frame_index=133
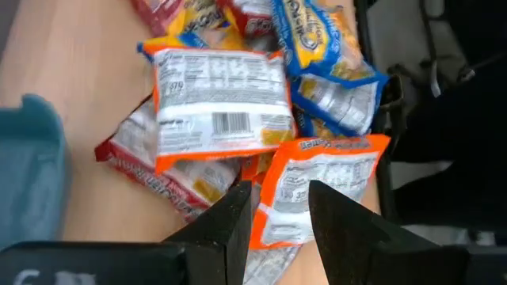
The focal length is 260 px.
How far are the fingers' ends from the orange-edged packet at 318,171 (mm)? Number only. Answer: 128
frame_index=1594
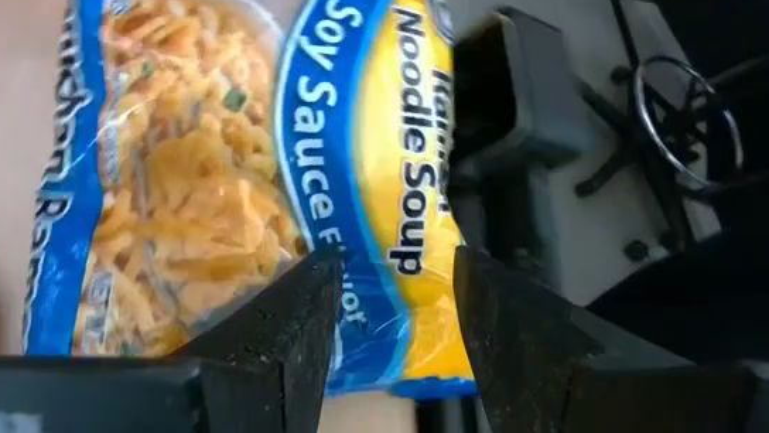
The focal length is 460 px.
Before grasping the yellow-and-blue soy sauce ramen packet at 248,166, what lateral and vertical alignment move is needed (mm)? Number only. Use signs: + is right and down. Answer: -35, -21
